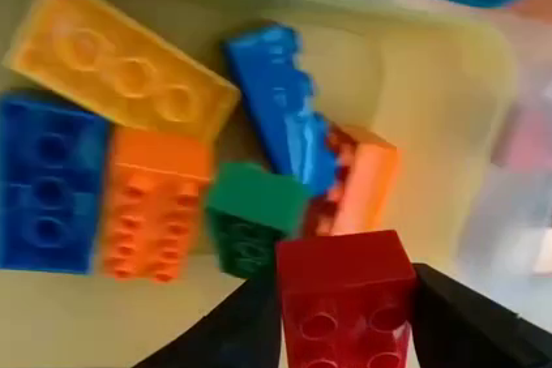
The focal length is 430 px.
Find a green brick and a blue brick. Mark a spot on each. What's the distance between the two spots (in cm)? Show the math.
Green brick: at (257, 200), depth ≈ 13.6 cm
Blue brick: at (278, 88), depth ≈ 13.9 cm
Gap across the image ≈ 3.7 cm
Depth gap = 13.9 - 13.6 = 0.3 cm
Distance = √(gap across the image² + depth gap²) = √(3.7² + 0.3²) = 3.7 cm
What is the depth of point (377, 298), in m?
0.098
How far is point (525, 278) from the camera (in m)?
0.243
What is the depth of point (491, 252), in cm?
22.3
